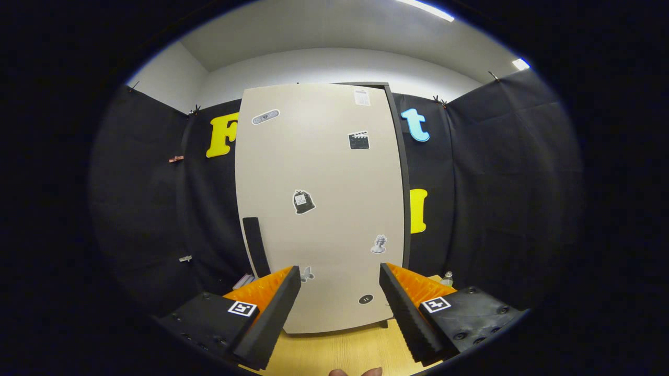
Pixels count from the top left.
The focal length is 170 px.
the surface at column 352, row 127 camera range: 36.5 centimetres.
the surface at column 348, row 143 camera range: 36.5 centimetres.
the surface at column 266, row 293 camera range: 9.1 centimetres.
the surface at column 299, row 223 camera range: 34.9 centimetres.
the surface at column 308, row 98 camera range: 34.1 centimetres.
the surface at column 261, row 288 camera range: 9.7 centimetres.
